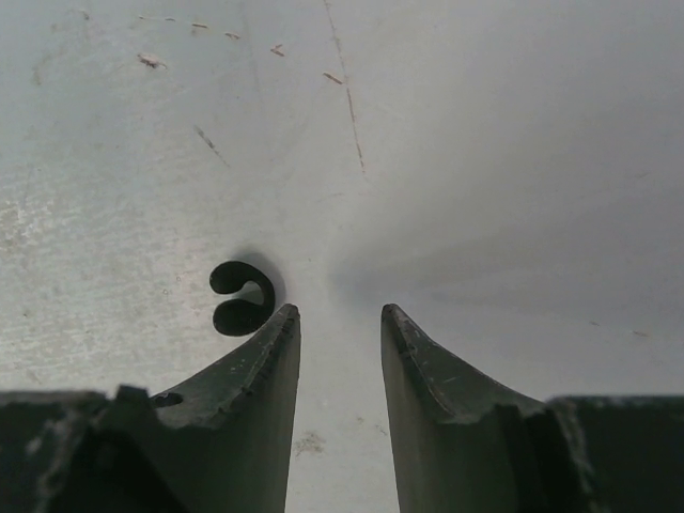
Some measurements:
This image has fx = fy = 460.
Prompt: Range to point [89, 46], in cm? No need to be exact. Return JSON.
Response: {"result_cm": 15}

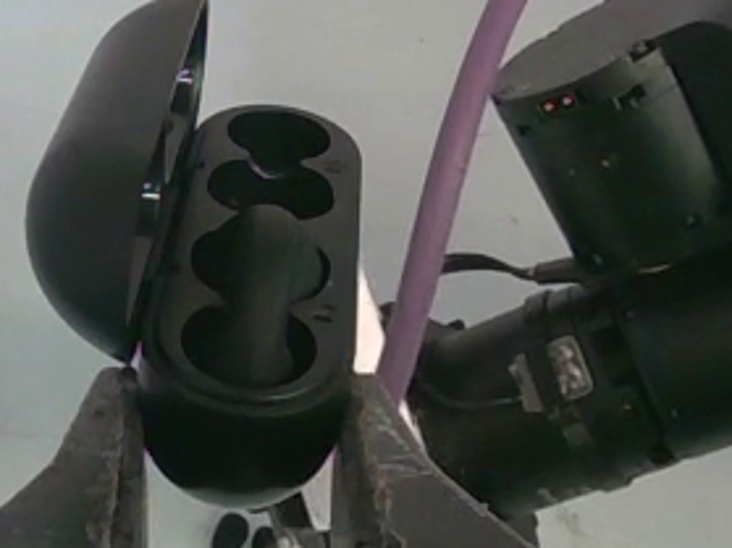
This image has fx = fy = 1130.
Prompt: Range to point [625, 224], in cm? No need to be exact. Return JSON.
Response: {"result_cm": 28}

